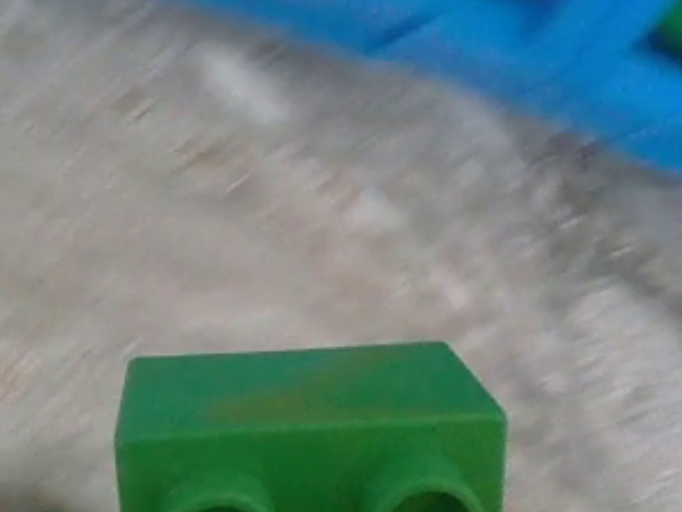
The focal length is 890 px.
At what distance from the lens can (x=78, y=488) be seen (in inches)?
9.54

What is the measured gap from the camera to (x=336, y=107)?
28.4cm

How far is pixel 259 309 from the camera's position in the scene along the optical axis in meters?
0.268

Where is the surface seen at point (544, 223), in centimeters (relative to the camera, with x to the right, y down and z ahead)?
(6.9, -1.1, 30.8)

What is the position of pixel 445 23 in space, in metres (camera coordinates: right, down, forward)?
(0.027, -0.060, 0.238)

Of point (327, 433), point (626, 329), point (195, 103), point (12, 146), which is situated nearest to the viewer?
point (327, 433)

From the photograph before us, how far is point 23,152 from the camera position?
9.76 inches

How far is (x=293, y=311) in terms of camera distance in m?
0.271

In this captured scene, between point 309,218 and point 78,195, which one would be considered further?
point 309,218

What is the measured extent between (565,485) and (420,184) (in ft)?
0.370

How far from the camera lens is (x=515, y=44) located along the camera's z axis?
0.243 m

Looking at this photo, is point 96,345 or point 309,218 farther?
point 309,218

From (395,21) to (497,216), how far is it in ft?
0.282

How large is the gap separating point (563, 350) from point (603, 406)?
2.5 cm

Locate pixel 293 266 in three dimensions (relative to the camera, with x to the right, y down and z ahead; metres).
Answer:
(-0.015, 0.003, 0.273)

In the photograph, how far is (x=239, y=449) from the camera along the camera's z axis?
0.068m

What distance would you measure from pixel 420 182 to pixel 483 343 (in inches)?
2.23

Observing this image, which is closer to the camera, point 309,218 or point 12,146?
point 12,146

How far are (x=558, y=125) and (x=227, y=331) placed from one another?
13.7 centimetres

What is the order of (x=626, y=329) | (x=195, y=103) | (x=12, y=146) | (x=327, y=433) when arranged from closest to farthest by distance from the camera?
(x=327, y=433) → (x=12, y=146) → (x=195, y=103) → (x=626, y=329)

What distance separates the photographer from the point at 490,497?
0.239 ft

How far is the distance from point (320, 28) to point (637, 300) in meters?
0.151

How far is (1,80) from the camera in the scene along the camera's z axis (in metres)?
0.248
